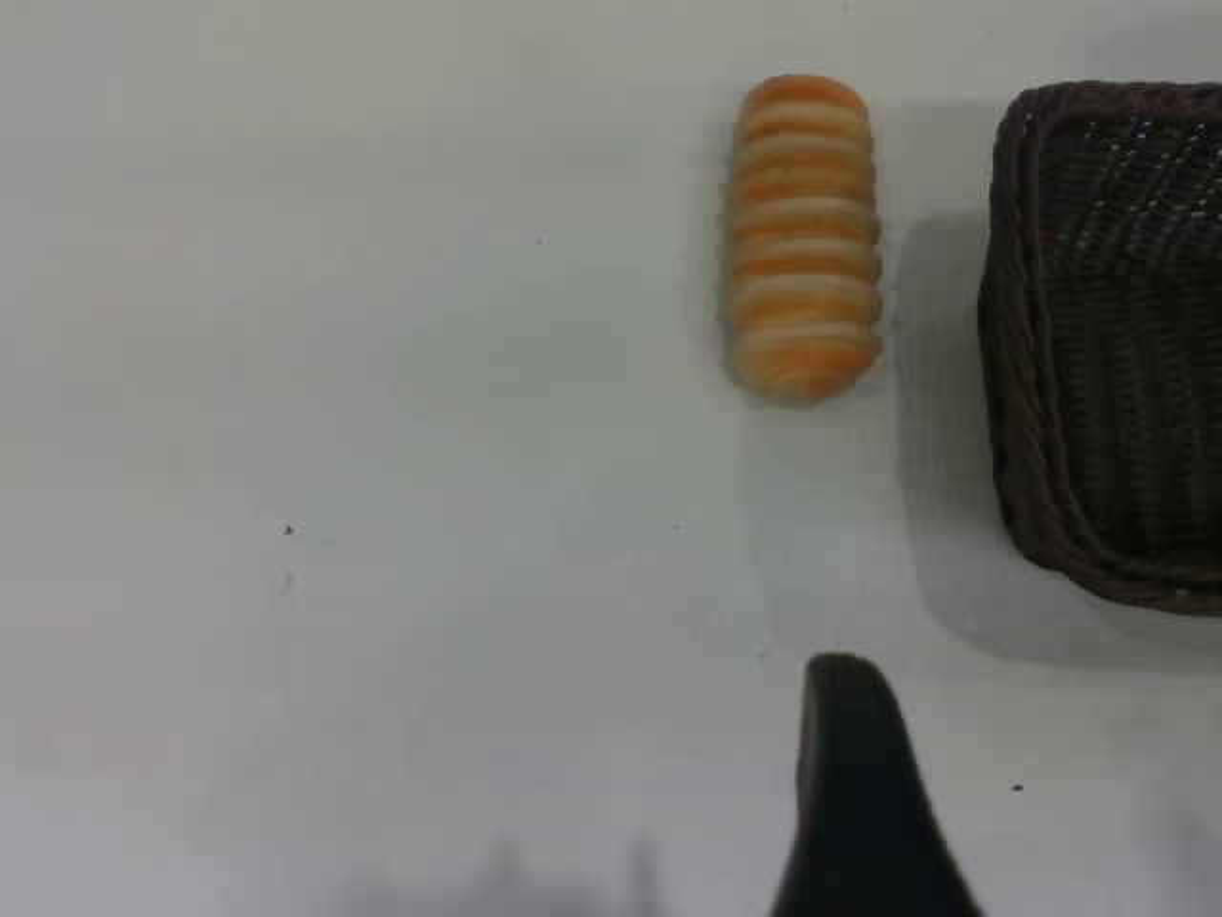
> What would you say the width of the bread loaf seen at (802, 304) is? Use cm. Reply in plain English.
Width-wise, the bread loaf seen at (802, 304) comes in at 6 cm.
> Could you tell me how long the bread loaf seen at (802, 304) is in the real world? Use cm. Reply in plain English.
The true length of the bread loaf seen at (802, 304), not its pixel size, is 14 cm.
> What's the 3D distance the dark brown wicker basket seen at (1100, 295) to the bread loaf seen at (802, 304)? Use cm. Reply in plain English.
A straight line from the dark brown wicker basket seen at (1100, 295) to the bread loaf seen at (802, 304) would be 14 cm long.
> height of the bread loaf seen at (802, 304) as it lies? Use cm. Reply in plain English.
As it sits, the bread loaf seen at (802, 304) is 4 cm tall.
